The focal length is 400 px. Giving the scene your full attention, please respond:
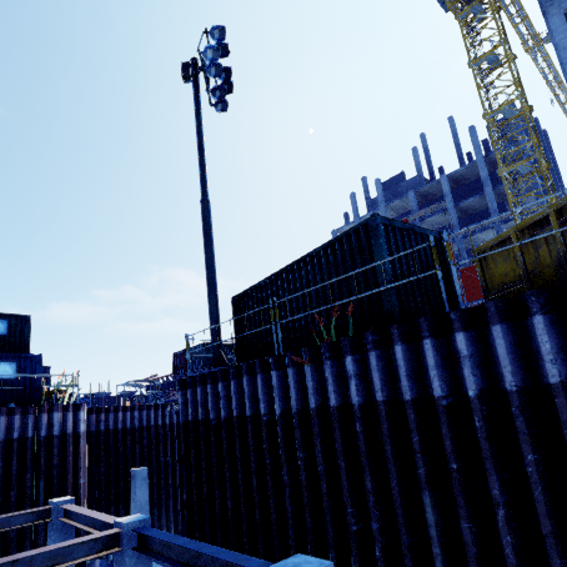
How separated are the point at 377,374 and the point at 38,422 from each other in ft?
48.8

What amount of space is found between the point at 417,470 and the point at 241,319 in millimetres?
7464

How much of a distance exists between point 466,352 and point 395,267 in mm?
2959

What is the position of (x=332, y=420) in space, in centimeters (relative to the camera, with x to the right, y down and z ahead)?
(91, 262, 753)

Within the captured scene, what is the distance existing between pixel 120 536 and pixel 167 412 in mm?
16489

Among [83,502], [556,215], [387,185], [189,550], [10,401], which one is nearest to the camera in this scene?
[189,550]

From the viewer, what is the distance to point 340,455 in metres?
7.27

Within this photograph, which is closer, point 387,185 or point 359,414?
point 359,414

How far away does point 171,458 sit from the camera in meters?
22.9

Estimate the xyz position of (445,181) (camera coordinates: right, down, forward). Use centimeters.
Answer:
(1843, -1155, 4963)

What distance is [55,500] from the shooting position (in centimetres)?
1115

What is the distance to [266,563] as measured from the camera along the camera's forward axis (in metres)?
5.43

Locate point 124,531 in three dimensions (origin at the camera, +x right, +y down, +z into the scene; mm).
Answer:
(-3349, 5208, 7693)

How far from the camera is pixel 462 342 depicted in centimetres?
617

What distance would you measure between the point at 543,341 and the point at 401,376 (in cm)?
204

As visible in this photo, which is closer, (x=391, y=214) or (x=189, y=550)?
(x=189, y=550)

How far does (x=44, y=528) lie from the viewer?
556 inches

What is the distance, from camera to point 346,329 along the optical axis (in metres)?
9.08

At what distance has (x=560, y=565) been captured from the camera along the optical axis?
16.2 feet

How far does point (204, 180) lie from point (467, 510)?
1144 cm

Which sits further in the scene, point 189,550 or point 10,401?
point 10,401

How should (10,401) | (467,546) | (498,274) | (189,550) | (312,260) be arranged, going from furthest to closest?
1. (10,401)
2. (312,260)
3. (498,274)
4. (189,550)
5. (467,546)

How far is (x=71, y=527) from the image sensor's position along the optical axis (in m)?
11.0
